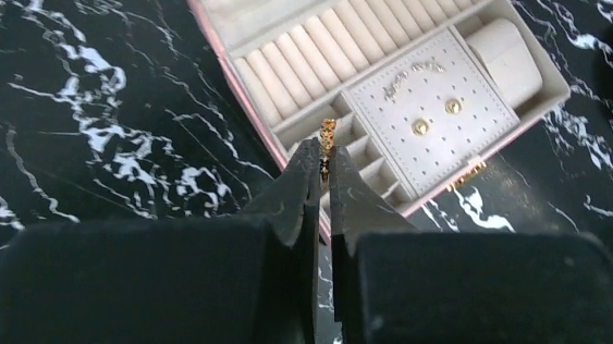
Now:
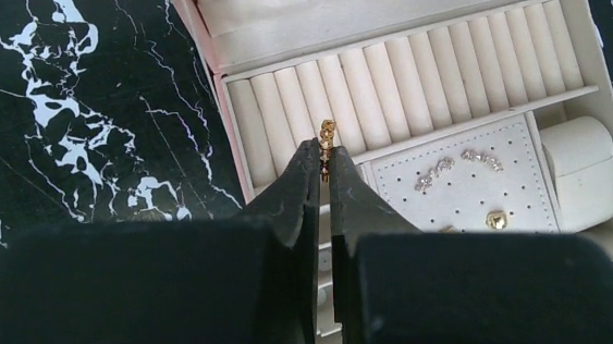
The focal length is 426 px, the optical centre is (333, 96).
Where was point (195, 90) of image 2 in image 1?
[206, 94]
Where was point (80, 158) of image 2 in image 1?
[133, 168]
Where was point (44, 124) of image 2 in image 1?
[99, 149]
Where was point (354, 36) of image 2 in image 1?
[308, 4]
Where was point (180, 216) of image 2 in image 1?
[221, 192]
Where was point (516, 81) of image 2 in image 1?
[435, 8]
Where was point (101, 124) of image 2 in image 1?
[143, 138]
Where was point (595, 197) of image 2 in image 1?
[520, 71]
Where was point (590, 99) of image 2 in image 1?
[492, 5]
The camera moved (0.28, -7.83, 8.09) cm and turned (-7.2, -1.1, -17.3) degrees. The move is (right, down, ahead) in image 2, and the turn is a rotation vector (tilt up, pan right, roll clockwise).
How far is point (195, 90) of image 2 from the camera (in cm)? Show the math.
Match in image 1: (206, 94)
Lens distortion: small
With the camera's turn undone = (206, 94) rotated by (7.2, 1.1, 17.3) degrees = (227, 4)
Disparity in y = 4 - 90 = -86 px
Pixels from centre = 4 - 96 = -92 px
Depth = (focal length * move down - pixels from centre * move ahead) / disparity = (426 * (-7.83) - (-92) * 8.09) / (-86) = (-3335.58 - (-744.28)) / (-86) = -2591.3 / (-86) = 30.1 cm
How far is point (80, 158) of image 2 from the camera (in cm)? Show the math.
Match in image 1: (133, 168)
Lens distortion: small
With the camera's turn undone = (133, 168) rotated by (7.2, 1.1, 17.3) degrees = (139, 54)
Disparity in y = 54 - 158 = -104 px
Pixels from centre = 54 - 96 = -42 px
Depth = (focal length * move down - pixels from centre * move ahead) / disparity = (426 * (-7.83) - (-42) * 8.09) / (-104) = (-3335.58 - (-339.78)) / (-104) = -2995.8 / (-104) = 28.8 cm
